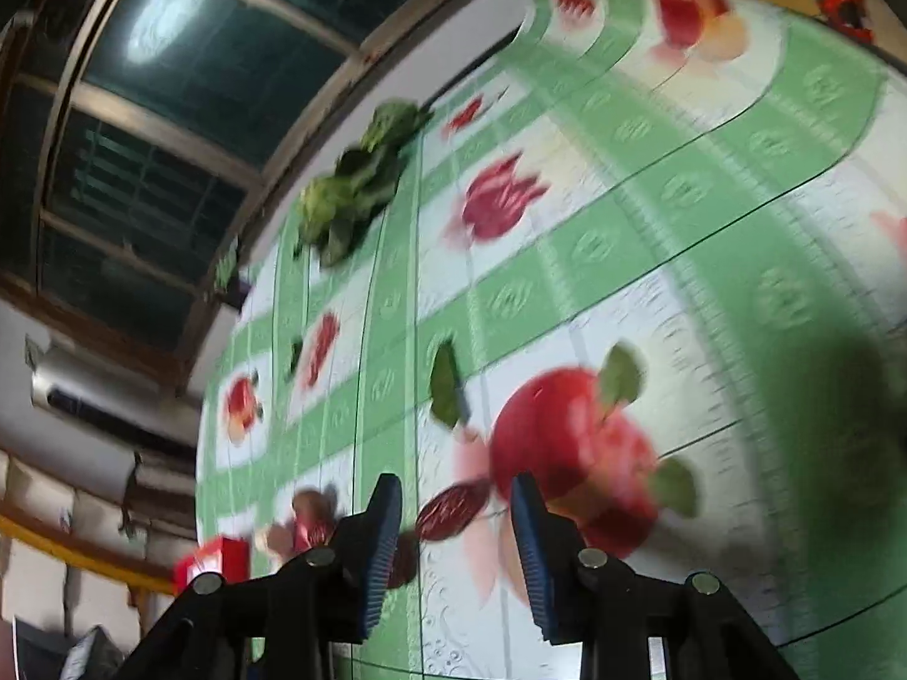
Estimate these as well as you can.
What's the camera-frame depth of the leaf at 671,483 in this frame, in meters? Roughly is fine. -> 0.10
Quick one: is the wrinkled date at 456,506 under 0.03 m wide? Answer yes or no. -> Yes
